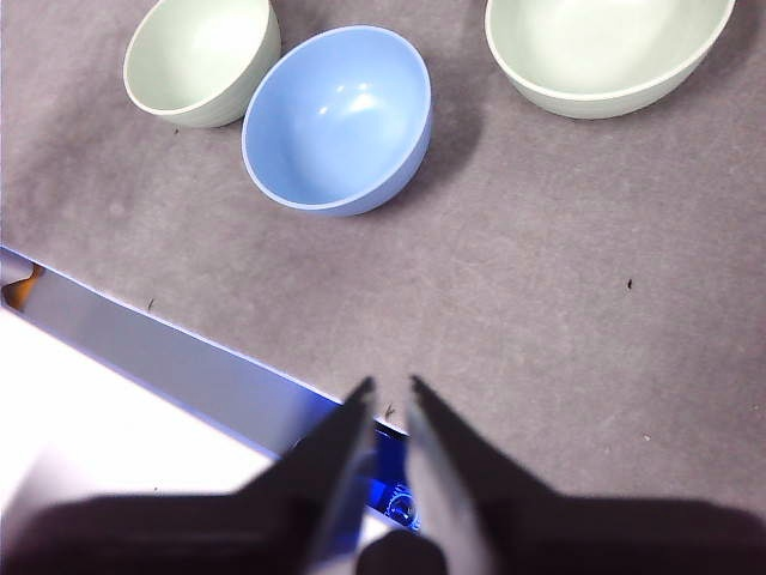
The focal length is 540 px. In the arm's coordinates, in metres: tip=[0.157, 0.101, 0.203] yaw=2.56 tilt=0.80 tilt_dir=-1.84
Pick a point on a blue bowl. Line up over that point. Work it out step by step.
Blue bowl: at (338, 120)
Spot straight below the gripper: (495, 454)
Gap right in the image: about -0.101 m
Gap up in the image: about 0.245 m
Image right, in the arm's axes = (cos(yaw), sin(yaw)) = (cos(2.56), sin(2.56)) = (-0.836, 0.549)
Image up, in the arm's axes = (-sin(yaw), cos(yaw)) = (-0.549, -0.836)
Move = gap right * image right + gap up * image up = -0.101 * (-0.836, 0.549) + 0.245 * (-0.549, -0.836) = (-0.050, -0.260) m
Goal = tip + move = (0.157, 0.101) + (-0.050, -0.260) = (0.107, -0.159) m
Length of the move = sqrt((-0.050)^2 + (-0.260)^2) = 0.265 m
Lined up before the move (within 0.02 m)? 0.265 >= 0.02, so no
